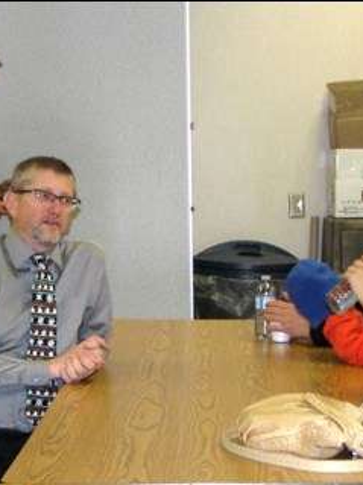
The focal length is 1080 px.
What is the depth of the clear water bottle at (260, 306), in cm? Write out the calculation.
Edges: (269, 275), (257, 336)
Actual size ≈ 18.3 cm
Apparent size = √((269 - 257)² + (336 - 275)²) = 62 px
Depth = focal length × actual size / apparent size = 1080 × 18.3 / 62 = 318.8 cm
